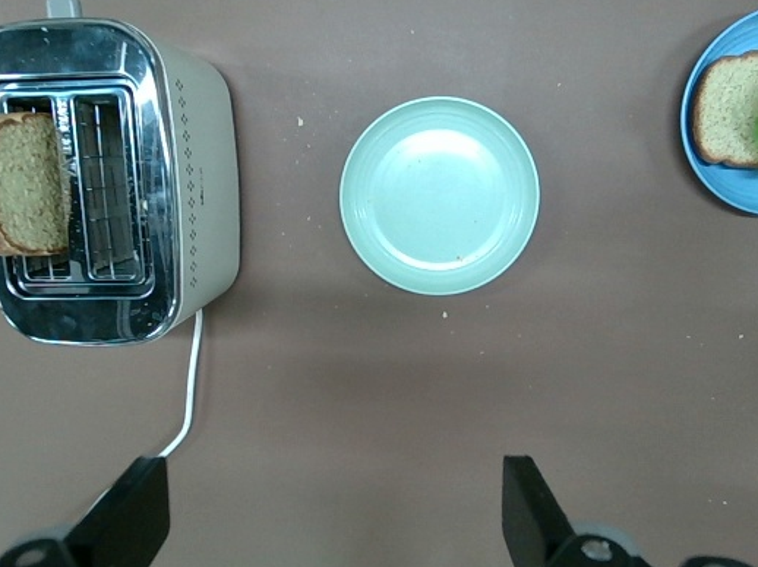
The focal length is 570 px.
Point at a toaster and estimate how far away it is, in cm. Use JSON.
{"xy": [139, 108], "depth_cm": 41.4}
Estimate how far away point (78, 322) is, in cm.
44.2
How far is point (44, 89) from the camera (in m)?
0.42
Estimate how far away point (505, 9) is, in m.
0.56
